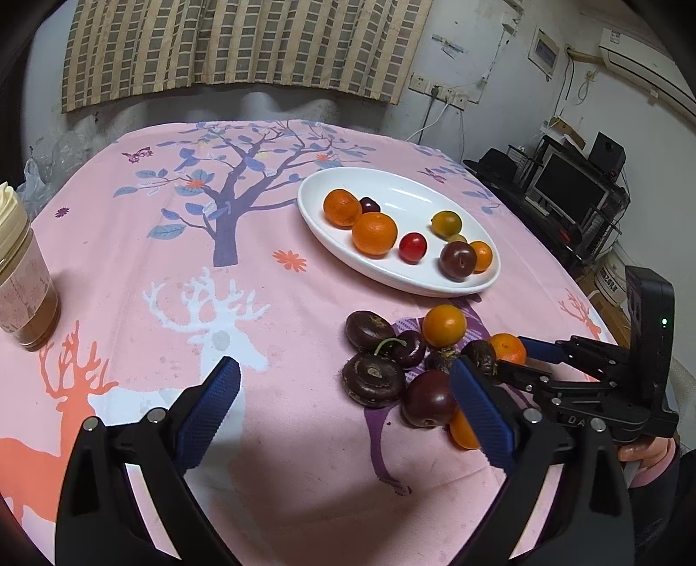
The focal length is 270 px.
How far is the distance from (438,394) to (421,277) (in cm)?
14.0

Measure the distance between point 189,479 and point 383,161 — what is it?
1.900ft

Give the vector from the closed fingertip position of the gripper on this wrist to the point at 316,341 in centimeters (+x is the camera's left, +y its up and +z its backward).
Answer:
(2.0, -0.5, -5.9)

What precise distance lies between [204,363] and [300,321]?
3.07 inches

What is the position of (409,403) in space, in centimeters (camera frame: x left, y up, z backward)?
(-4.0, -7.2, -15.1)

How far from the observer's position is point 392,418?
0.162 meters

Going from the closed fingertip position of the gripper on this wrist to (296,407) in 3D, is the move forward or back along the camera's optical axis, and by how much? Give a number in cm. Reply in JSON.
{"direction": "forward", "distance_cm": 2.2}

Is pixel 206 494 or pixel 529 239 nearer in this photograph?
pixel 206 494

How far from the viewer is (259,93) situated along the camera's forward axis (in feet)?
2.583

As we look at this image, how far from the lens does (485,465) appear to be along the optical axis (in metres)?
0.141

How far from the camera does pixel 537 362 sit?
0.220m

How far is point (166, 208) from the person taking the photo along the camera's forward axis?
0.252 m

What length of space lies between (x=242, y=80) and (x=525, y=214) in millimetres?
1218

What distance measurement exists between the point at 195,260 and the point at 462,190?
0.517m

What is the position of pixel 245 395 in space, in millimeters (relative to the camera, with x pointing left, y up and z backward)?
(62, -68, -149)

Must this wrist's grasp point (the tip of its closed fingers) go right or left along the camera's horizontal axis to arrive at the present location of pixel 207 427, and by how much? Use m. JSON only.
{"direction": "left", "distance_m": 0.048}

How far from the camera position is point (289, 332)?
0.189 metres

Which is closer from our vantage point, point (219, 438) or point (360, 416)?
point (219, 438)

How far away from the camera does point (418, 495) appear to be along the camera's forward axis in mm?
124

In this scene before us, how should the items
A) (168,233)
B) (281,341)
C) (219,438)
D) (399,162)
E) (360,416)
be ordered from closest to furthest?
(219,438) < (360,416) < (281,341) < (168,233) < (399,162)

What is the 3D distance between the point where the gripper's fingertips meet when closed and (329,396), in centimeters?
5.0

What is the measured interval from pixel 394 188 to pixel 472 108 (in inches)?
44.86

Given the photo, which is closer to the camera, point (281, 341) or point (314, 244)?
point (281, 341)

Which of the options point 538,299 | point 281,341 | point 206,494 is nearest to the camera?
point 206,494

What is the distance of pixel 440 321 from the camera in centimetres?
19.7

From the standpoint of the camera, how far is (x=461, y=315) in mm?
200

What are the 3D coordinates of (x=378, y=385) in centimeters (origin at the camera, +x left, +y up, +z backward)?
(-2.1, -6.1, -15.7)
